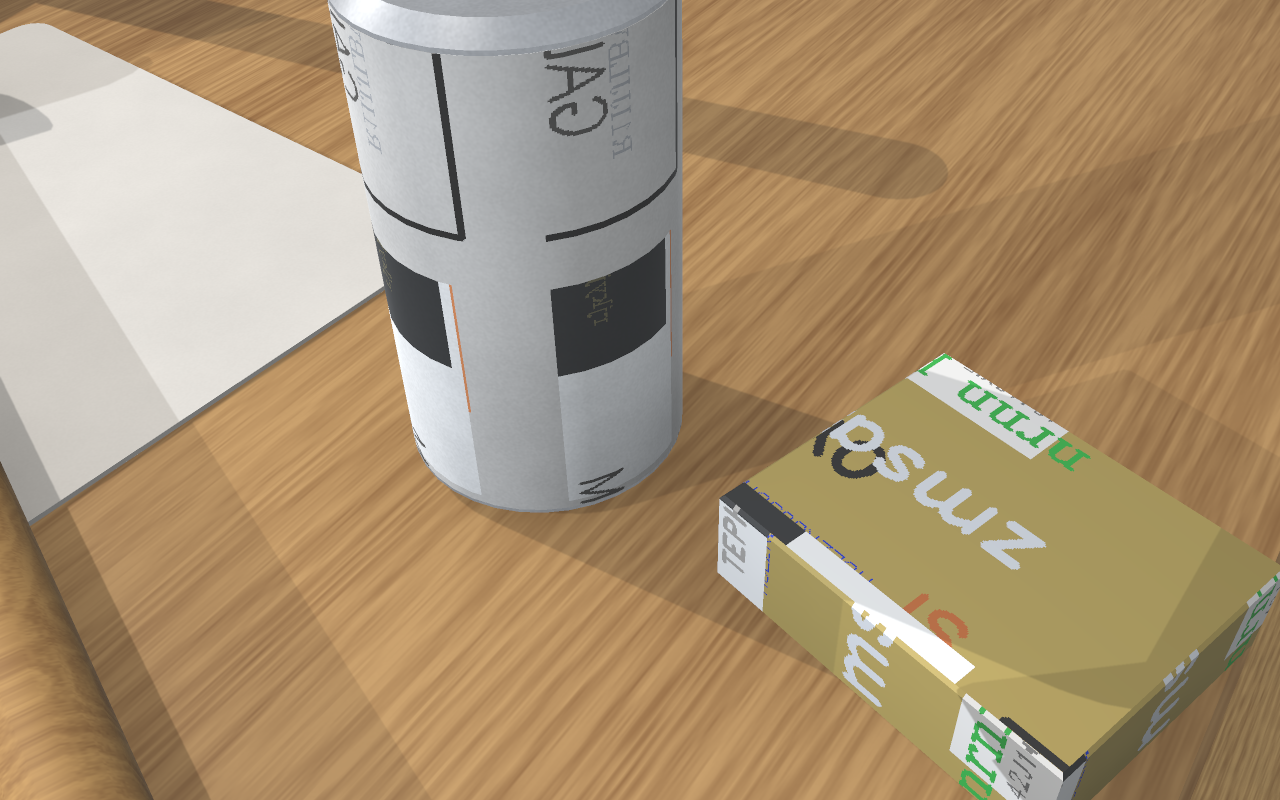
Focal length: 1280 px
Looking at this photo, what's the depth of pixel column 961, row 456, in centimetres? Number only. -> 27.1
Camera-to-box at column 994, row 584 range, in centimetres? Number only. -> 24.5
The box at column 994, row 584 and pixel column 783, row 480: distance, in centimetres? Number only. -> 4.8
